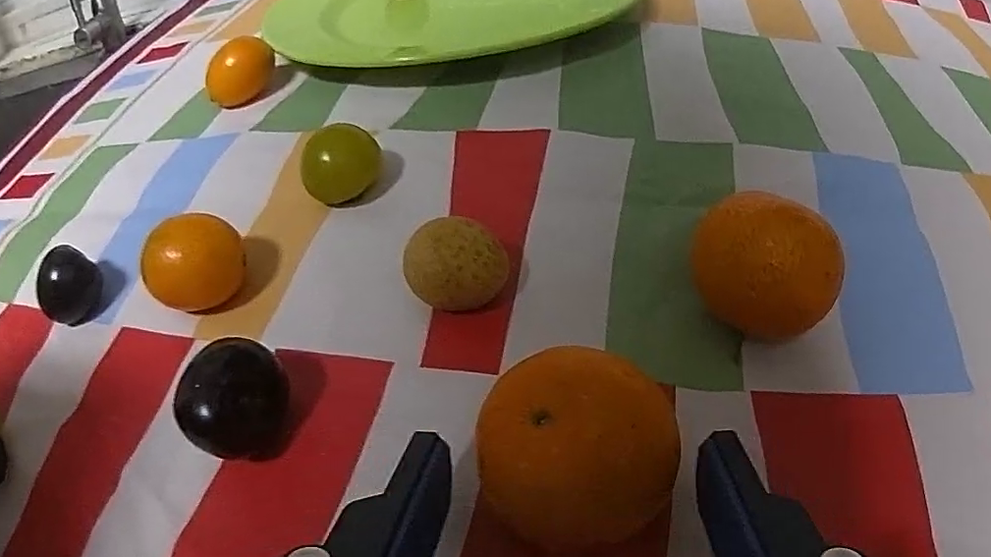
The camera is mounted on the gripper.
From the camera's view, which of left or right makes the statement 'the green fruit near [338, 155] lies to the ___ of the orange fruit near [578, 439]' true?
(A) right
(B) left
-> B
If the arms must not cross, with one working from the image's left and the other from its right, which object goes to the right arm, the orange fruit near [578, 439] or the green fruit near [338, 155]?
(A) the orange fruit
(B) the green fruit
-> A
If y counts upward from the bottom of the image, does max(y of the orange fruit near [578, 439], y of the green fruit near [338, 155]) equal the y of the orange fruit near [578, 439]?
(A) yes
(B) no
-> B
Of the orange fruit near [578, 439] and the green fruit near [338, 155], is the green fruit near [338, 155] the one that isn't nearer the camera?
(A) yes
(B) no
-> A
